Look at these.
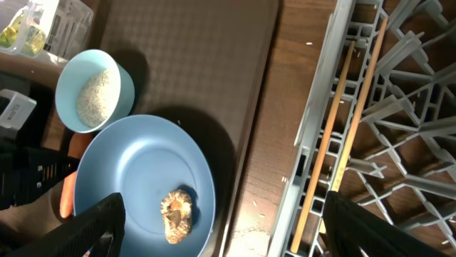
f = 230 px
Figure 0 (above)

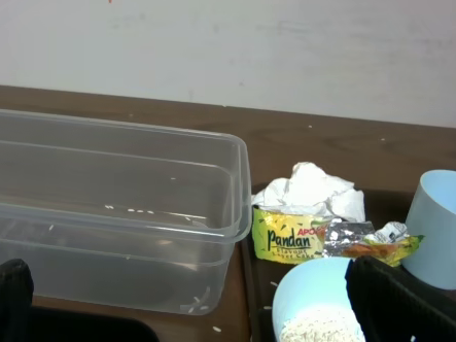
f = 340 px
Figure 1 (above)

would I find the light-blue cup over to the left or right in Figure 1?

Right

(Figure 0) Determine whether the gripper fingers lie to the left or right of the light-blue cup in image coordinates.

Right

